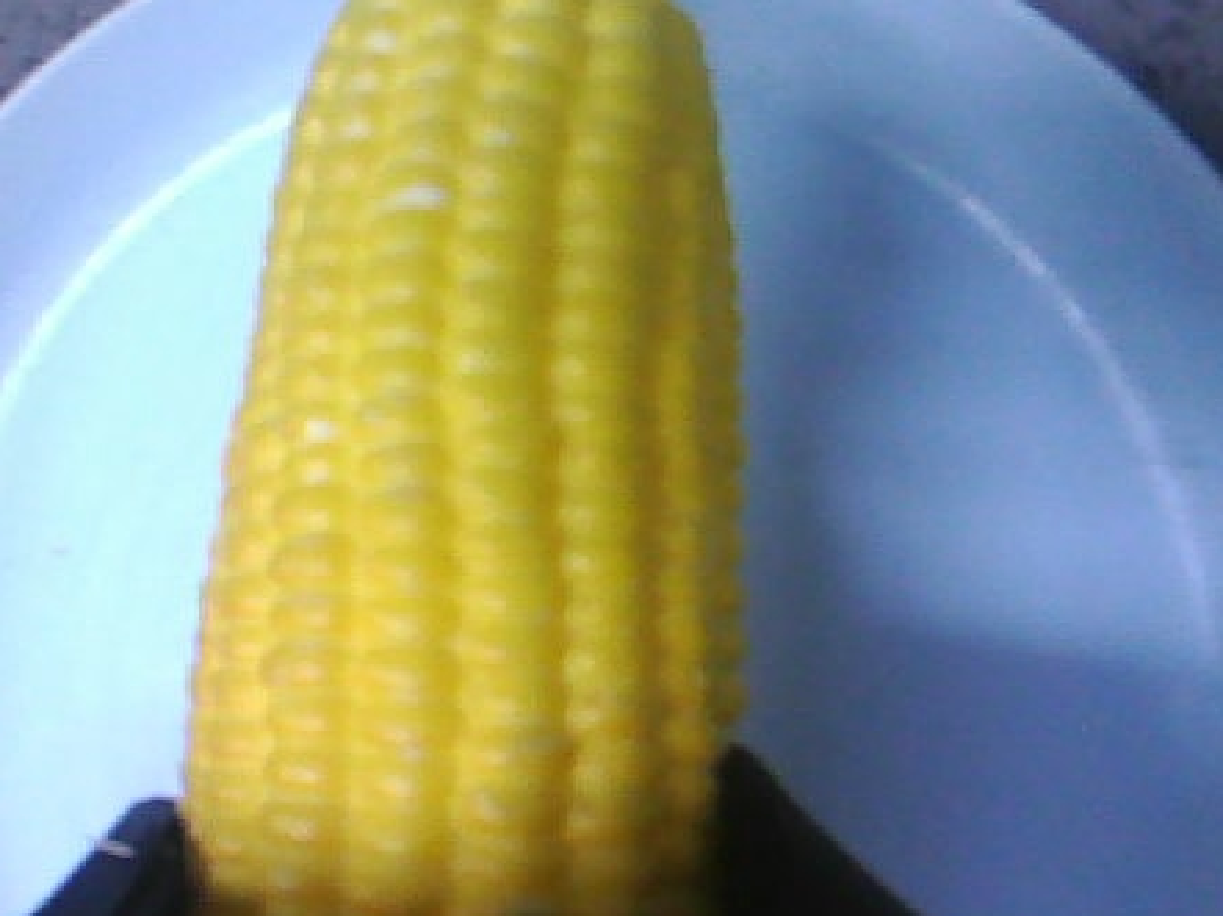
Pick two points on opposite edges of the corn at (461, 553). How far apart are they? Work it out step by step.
Real span ≈ 4.5 cm
Opposite edges: (214, 553), (734, 553)
Span in the image = 734 − 214 = 520 px
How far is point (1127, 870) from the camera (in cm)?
14.1
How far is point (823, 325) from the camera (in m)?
0.155
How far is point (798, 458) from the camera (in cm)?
15.5
